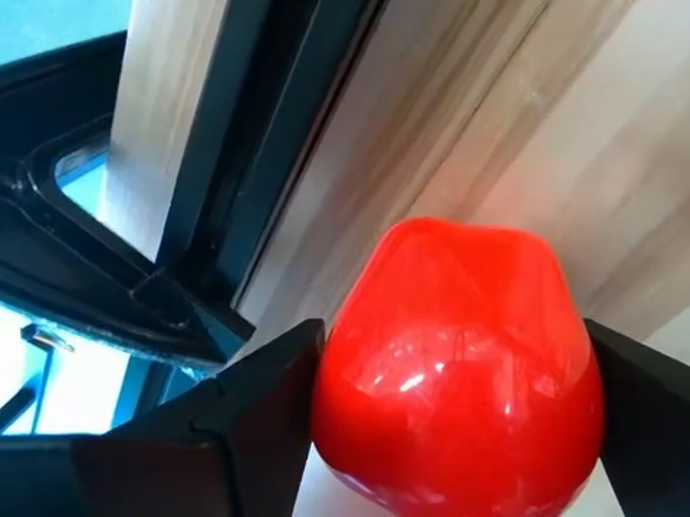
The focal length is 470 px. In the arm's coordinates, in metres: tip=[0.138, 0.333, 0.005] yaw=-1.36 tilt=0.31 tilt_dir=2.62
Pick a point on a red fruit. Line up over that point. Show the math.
Red fruit: pixel (457, 404)
Spot straight below the gripper: (458, 344)
Offset right in the picture ≈ 0.003 m
Offset up in the picture ≈ 0.016 m, after correcting for the viewing angle (in raw pixels, the point is below the landing spot)
Picture right, in the arm's axes = (cos(yaw), sin(yaw)) = (cos(-1.36), sin(-1.36)) = (0.209, -0.978)
Picture up, in the arm's axes = (-sin(yaw), cos(yaw)) = (0.978, 0.209)
Move = offset right × picture right + offset up × picture up = 0.003 × (0.209, -0.978) + 0.016 × (0.978, 0.209) = (0.016, 0.000) m
Target = tip + move = (0.138, 0.333) + (0.016, 0.000) = (0.154, 0.333) m
Distance to move = √(0.016² + 0.000²) = 0.016 m
Lined up already (within 0.02 m)? 0.016 < 0.02, so yes
